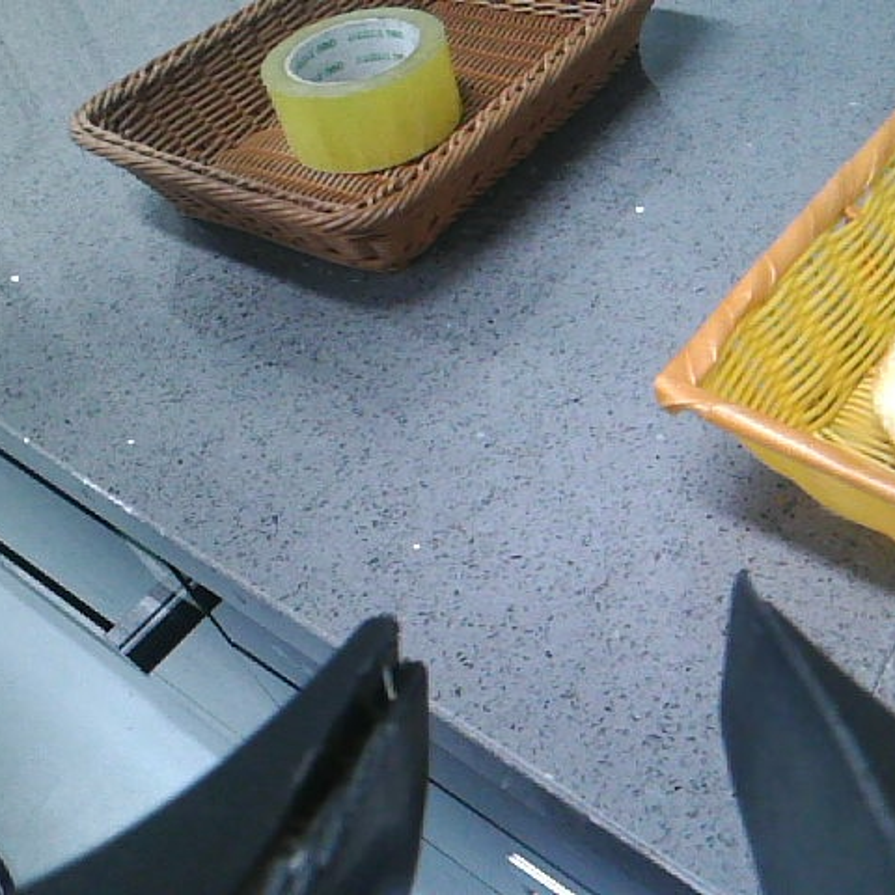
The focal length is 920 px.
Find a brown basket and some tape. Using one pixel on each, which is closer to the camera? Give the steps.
Brown basket: at (189, 122), depth ~ 57.7 cm
Tape: at (362, 92), depth ~ 50.9 cm
Comparison: 50.9 < 57.7
Closer to the camera: tape
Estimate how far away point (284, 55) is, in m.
0.549
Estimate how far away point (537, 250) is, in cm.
49.6
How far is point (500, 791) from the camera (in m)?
0.346
